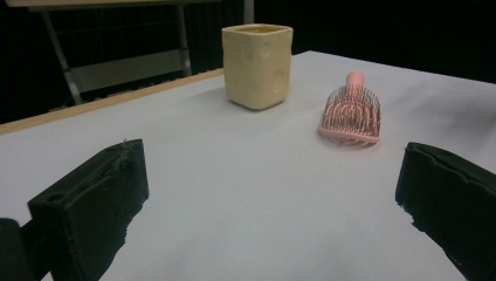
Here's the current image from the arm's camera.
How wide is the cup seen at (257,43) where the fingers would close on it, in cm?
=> 9.7 cm
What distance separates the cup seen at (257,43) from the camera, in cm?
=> 32.6 cm
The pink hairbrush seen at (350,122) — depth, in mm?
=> 316 mm
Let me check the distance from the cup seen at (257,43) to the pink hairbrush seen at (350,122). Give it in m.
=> 0.154 m
